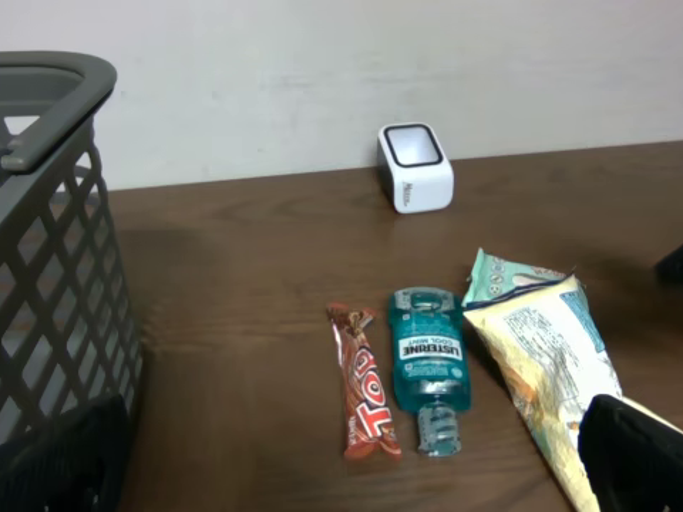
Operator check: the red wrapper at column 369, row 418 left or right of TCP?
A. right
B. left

A

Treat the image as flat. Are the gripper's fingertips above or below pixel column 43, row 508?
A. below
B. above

B

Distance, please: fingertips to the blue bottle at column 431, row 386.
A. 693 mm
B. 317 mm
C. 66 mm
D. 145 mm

B

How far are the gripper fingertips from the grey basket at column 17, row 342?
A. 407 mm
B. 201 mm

B

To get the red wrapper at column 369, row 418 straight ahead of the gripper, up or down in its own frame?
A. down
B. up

A

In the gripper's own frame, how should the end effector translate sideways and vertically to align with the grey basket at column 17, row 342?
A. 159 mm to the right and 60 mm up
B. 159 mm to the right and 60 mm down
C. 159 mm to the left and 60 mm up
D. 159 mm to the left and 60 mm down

D

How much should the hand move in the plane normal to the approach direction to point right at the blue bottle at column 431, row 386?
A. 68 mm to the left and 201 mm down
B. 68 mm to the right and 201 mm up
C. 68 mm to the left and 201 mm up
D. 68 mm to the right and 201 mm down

D

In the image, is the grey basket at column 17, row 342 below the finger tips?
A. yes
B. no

B

